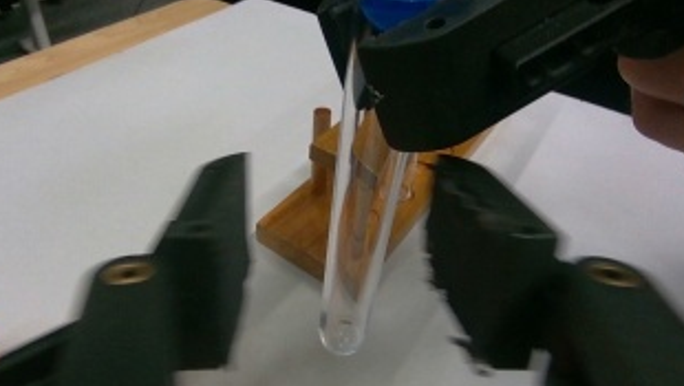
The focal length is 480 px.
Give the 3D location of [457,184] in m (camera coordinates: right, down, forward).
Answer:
(0.021, -0.002, 0.091)

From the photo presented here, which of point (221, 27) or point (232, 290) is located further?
point (221, 27)

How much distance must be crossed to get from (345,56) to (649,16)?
51mm

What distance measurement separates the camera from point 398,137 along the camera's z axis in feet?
0.285

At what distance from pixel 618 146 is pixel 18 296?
428 millimetres

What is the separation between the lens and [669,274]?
0.300 meters

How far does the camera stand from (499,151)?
0.376 meters

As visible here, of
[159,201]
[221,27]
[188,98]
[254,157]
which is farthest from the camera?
[221,27]

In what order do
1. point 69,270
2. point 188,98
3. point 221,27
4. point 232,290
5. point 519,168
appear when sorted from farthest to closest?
point 221,27
point 188,98
point 519,168
point 69,270
point 232,290

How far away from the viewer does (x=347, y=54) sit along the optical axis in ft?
0.292

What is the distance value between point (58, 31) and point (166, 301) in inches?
83.50

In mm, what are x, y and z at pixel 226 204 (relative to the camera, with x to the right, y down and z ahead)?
(-21, 2, 84)

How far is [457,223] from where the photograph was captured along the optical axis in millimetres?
87

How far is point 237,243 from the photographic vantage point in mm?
84

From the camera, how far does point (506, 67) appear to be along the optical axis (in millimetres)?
80

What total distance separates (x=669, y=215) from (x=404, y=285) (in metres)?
0.201

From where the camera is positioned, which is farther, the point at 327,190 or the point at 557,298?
the point at 327,190

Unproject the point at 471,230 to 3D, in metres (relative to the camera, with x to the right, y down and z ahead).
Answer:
(0.021, 0.006, 0.083)

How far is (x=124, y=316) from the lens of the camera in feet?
0.195

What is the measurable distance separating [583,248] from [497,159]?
0.292 ft

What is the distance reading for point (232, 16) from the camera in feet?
1.716

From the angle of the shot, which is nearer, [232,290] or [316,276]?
[232,290]

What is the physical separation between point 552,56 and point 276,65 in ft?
1.265
